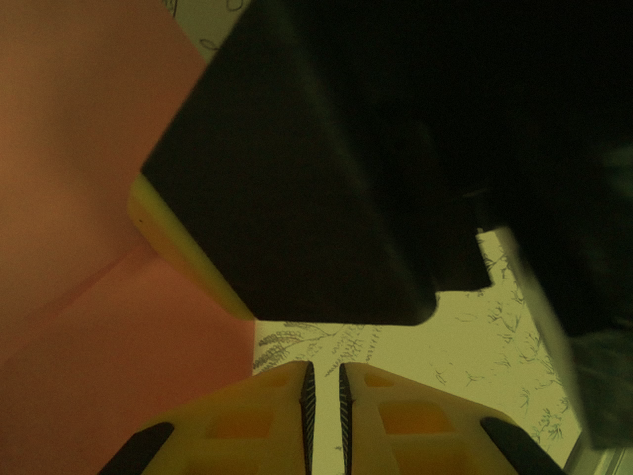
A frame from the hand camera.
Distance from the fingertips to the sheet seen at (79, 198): 0.074 m.
